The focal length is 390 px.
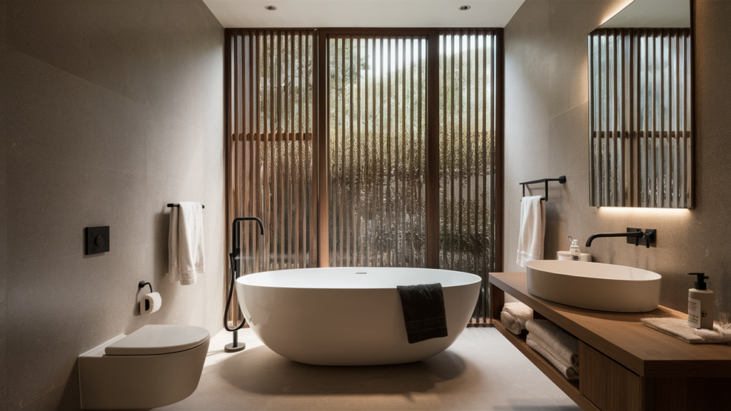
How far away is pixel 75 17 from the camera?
1851 millimetres

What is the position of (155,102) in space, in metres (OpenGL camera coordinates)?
(-1.35, 0.66, -2.53)

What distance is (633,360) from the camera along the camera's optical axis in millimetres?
1097

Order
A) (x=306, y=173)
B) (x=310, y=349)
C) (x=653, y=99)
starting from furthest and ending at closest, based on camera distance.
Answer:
(x=306, y=173)
(x=310, y=349)
(x=653, y=99)

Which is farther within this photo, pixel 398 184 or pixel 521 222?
pixel 398 184

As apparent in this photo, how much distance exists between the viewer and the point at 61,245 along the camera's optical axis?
5.78ft

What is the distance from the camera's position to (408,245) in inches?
144

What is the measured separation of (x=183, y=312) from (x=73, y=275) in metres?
1.15

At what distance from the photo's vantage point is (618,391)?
47.0 inches

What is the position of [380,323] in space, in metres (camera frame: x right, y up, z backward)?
(0.10, -0.74, -2.46)

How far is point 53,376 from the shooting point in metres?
1.73

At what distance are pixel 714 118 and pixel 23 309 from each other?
2795mm

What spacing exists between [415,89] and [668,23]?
85.5 inches

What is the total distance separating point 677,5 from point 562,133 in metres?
1.05

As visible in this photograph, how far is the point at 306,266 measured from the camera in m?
3.63

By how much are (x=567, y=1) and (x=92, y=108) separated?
2.86 m

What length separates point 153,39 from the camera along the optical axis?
2502 mm

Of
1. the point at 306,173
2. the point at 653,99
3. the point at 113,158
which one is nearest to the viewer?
the point at 653,99

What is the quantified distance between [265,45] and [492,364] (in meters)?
3.30

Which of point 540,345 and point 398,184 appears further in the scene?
point 398,184

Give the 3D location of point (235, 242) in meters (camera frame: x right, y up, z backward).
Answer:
(-1.05, -0.30, -3.17)

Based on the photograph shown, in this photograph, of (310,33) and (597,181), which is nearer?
(597,181)

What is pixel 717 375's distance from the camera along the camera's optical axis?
3.47 ft
